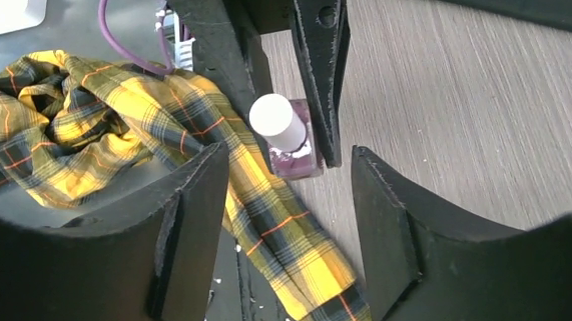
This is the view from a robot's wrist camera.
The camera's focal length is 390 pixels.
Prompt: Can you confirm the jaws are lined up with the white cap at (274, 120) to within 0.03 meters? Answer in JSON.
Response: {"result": true}

